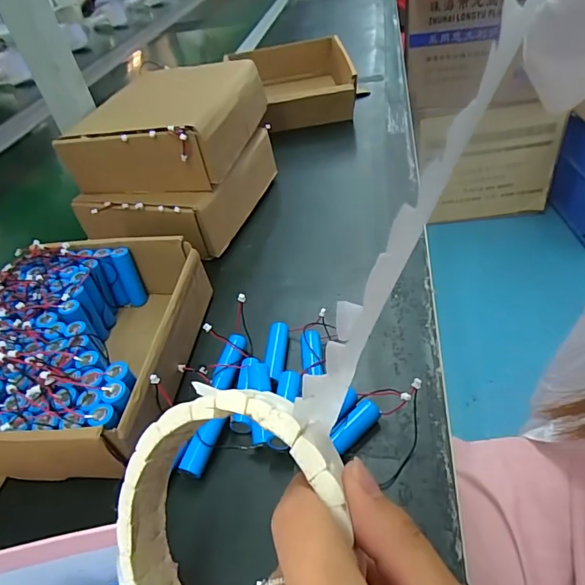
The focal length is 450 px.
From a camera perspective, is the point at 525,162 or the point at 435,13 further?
the point at 525,162

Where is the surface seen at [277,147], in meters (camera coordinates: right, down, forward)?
(-0.019, -0.184, 0.577)

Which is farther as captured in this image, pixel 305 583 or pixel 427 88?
pixel 427 88

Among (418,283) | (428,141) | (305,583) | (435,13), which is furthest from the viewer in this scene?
(428,141)

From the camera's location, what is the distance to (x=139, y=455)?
16.7 cm

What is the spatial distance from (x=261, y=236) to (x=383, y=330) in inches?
6.45

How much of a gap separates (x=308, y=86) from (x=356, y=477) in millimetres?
682

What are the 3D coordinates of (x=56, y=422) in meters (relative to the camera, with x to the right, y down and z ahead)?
(-0.123, 0.068, 0.235)

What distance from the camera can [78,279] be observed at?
32.5 centimetres

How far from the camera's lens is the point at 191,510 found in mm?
243

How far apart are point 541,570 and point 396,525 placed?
0.316 metres

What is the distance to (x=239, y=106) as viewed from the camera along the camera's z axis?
1.357 ft

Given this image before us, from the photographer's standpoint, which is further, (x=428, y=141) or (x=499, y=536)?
(x=428, y=141)

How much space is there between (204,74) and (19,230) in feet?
3.982

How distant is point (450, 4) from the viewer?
49.25 inches

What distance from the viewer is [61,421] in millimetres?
235

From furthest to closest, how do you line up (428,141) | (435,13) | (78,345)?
(428,141), (435,13), (78,345)

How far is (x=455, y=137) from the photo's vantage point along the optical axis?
58.26 inches

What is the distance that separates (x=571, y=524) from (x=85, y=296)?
40.7 cm

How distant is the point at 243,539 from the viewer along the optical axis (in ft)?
0.751

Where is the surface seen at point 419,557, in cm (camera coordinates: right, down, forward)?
(3.6, 7.5, 12.8)

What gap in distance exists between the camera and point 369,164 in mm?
521

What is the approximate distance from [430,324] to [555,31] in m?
0.199
